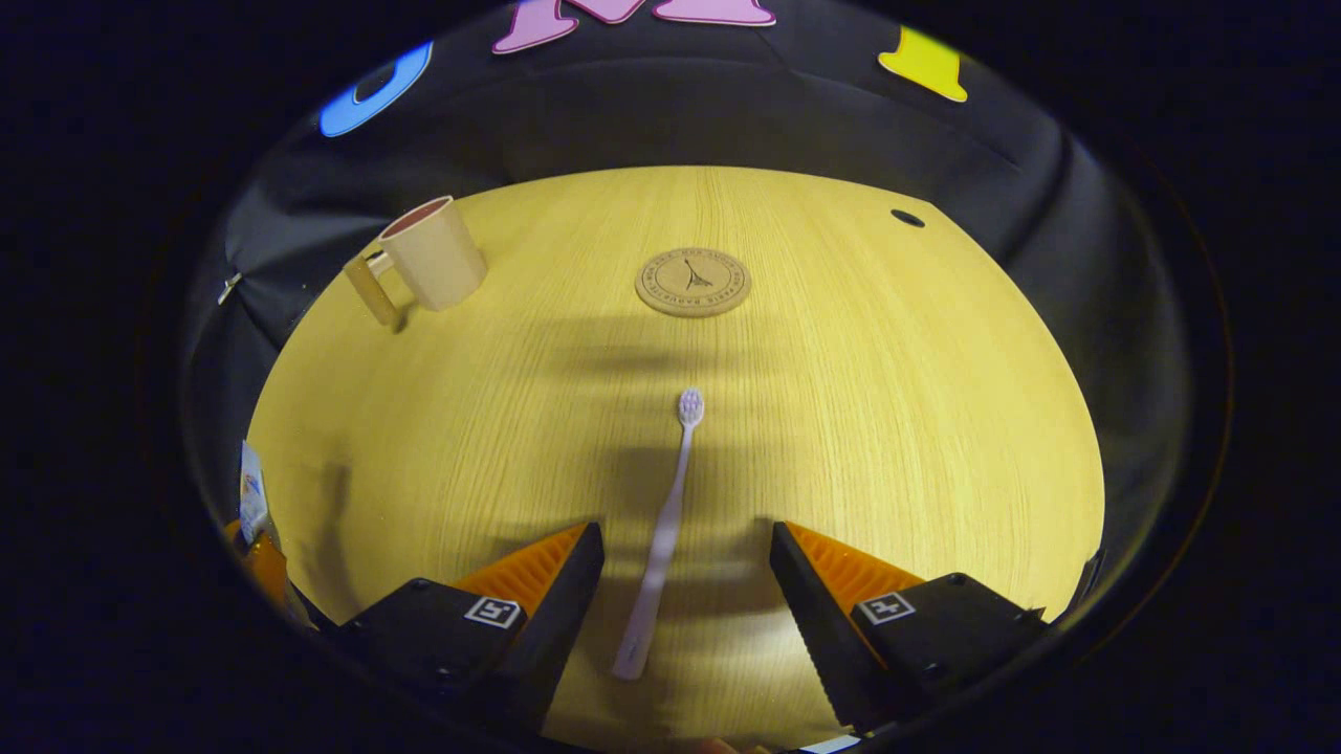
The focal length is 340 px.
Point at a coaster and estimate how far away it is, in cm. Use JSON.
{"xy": [691, 284], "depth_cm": 25.3}
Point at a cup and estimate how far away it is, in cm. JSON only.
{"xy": [425, 242], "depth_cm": 19.3}
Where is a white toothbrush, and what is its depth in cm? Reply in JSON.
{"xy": [650, 595], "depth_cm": 13.7}
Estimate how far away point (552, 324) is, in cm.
23.9
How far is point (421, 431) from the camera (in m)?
0.192
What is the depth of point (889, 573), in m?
0.082
